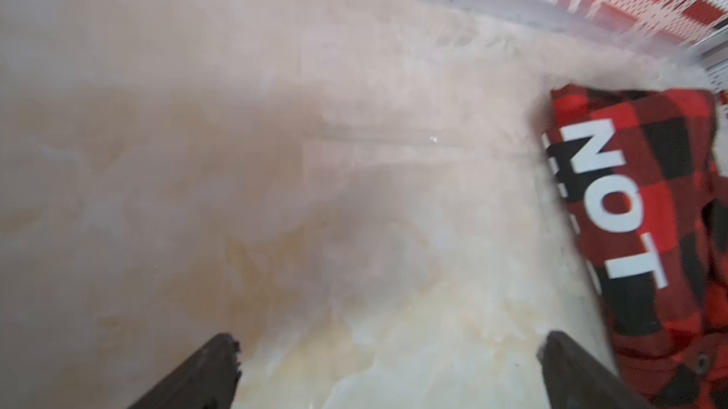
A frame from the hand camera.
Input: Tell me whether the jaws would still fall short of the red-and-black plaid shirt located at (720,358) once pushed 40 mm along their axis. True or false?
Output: true
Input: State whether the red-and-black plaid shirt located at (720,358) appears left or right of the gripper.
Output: right
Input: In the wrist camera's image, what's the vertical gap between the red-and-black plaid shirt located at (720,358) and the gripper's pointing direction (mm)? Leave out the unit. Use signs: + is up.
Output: -107
